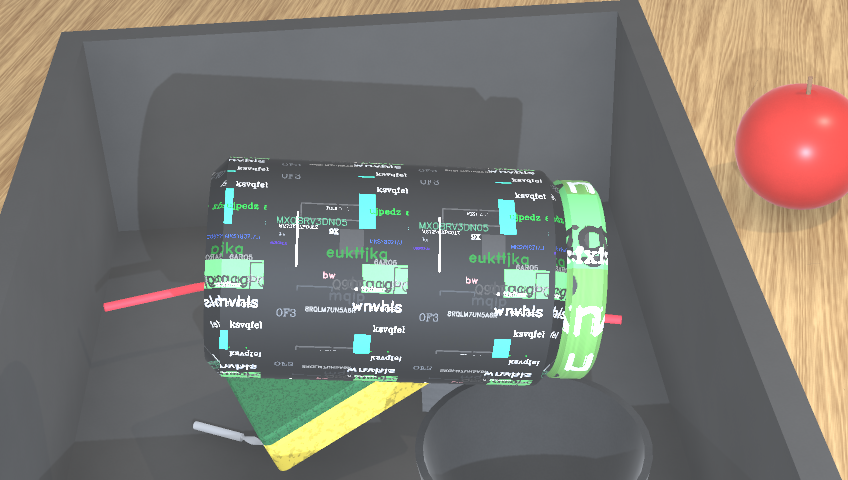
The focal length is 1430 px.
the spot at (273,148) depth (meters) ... 0.77
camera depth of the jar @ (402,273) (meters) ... 0.50
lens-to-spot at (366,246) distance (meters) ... 0.50
